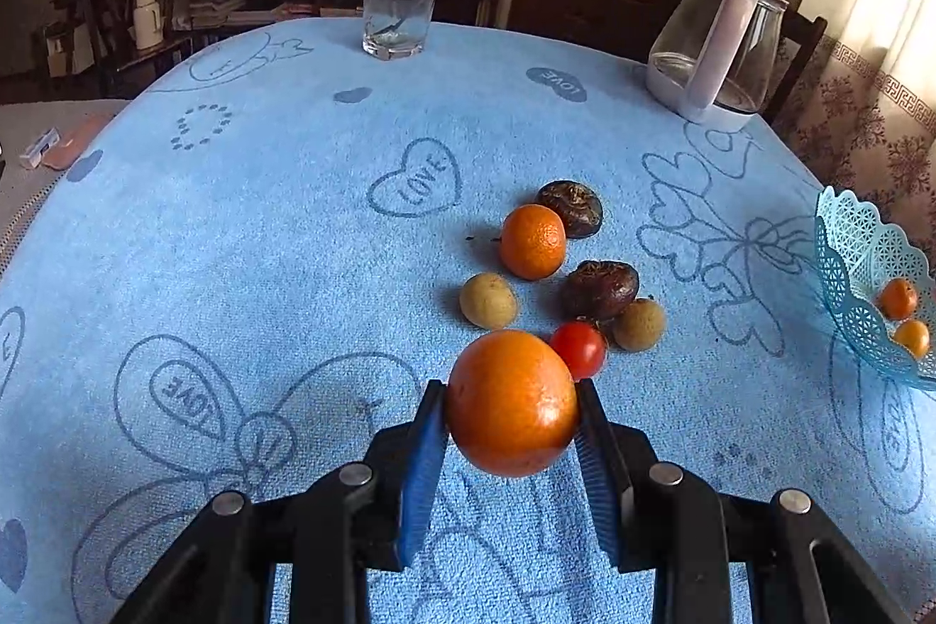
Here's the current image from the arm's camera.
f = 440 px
Query: Assuming identical actual sizes, which would cover fewer pixels: the red tomato at (575, 341) or the tangerine at (512, 399)?
Result: The red tomato
Query: Assuming they are the same real size, which would fill less of this camera's frame, the tangerine at (512, 399) or the dark brown round fruit at (575, 203)?
Result: The dark brown round fruit
